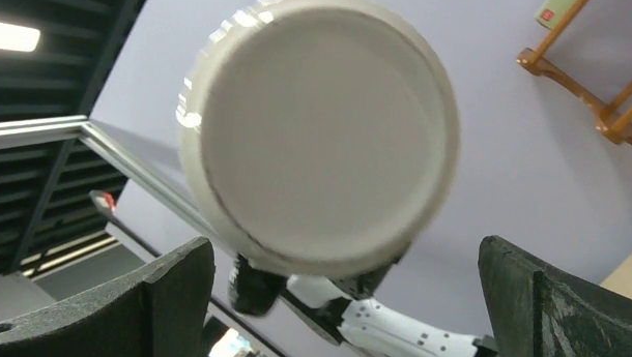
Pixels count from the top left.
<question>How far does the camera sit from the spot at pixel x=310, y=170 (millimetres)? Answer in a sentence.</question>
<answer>In this image, the depth of the spot at pixel x=310, y=170 is roughly 126 mm.</answer>
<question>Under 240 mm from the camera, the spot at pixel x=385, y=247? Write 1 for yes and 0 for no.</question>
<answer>1</answer>
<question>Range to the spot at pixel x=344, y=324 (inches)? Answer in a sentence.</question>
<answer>Relative to the camera, the spot at pixel x=344, y=324 sits at a depth of 23.7 in.</answer>
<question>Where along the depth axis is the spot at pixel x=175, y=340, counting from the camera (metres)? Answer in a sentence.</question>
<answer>The spot at pixel x=175, y=340 lies at roughly 0.117 m from the camera.</answer>
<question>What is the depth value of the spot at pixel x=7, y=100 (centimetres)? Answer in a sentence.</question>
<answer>The z-distance from the camera to the spot at pixel x=7, y=100 is 258.7 cm.</answer>
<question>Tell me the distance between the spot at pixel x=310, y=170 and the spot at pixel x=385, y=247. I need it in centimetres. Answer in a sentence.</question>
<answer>The spot at pixel x=310, y=170 and the spot at pixel x=385, y=247 are 3.4 cm apart.</answer>
